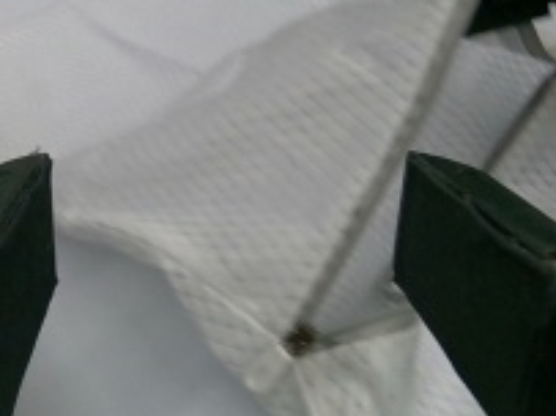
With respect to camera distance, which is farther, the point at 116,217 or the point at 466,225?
the point at 116,217

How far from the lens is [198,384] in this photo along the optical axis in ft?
0.771

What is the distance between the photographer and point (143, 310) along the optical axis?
9.90 inches

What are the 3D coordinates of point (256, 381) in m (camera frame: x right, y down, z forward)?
(-0.009, 0.060, 0.212)

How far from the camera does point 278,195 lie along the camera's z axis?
23.2cm

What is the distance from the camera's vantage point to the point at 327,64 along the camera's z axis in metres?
0.241

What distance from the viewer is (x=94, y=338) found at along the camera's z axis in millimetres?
239

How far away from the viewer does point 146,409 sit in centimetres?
22.5

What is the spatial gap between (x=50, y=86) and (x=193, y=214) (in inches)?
6.37

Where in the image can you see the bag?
[297, 149]

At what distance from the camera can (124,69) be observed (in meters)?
0.356

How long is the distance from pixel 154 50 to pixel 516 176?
0.219 meters

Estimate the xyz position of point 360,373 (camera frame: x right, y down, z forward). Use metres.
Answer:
(0.030, 0.063, 0.242)

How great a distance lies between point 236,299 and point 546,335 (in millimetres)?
145

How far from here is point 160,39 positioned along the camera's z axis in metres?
0.381

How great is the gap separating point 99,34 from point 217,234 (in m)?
0.218

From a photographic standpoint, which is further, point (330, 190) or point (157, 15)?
point (157, 15)

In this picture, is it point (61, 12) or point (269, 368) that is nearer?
point (269, 368)
